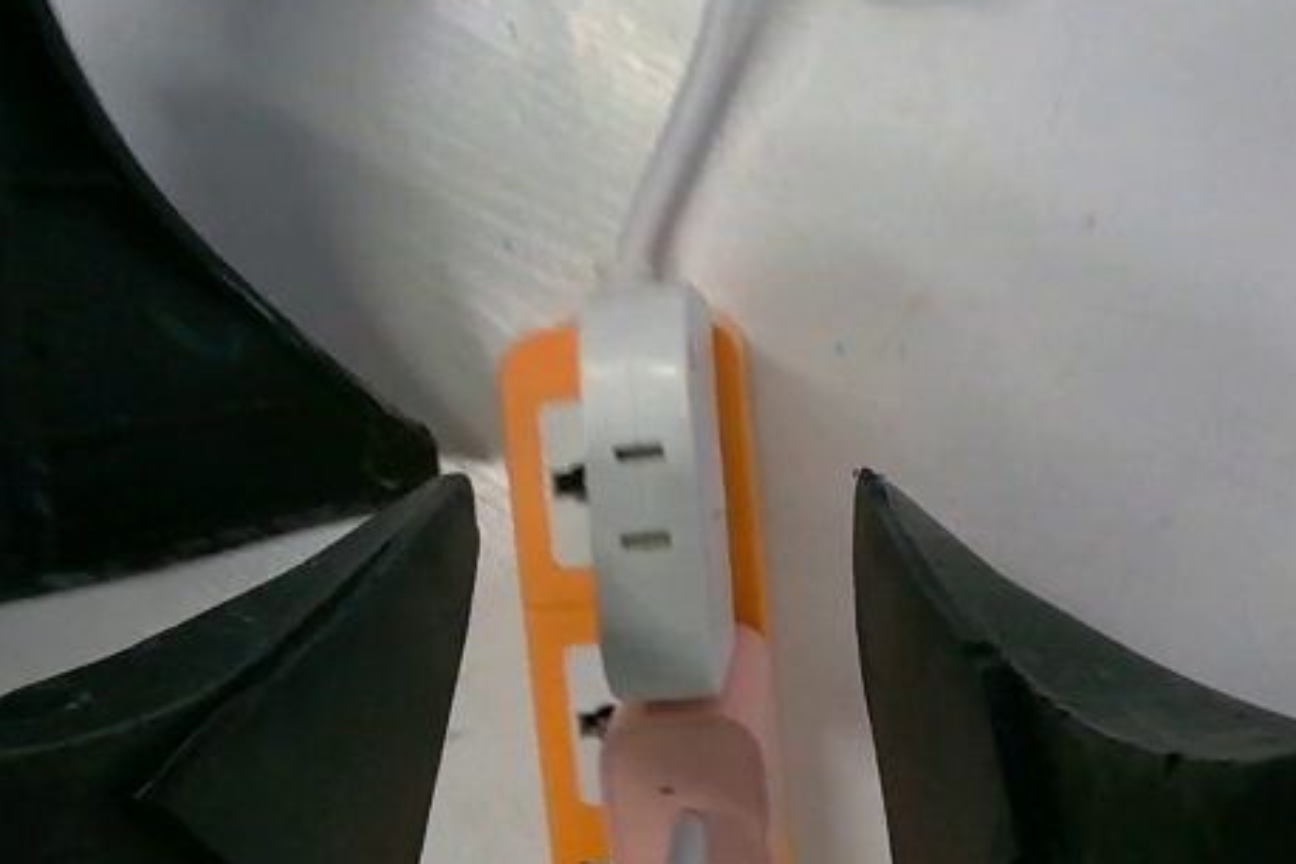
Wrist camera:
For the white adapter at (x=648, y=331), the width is 2.1 cm.
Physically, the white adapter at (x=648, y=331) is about 6.4 cm in length.
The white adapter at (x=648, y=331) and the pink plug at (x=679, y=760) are 7.0 cm apart.
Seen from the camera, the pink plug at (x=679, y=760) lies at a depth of 17.7 cm.
